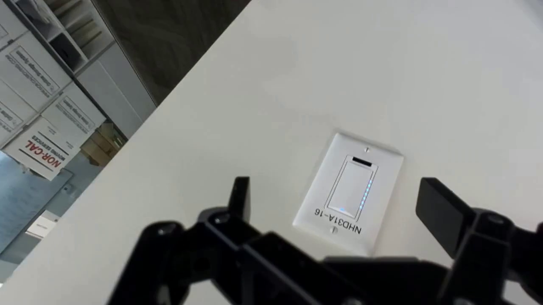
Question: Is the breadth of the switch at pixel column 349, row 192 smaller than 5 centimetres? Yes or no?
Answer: yes

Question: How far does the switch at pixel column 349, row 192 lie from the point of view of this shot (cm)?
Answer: The depth is 31.2 centimetres.

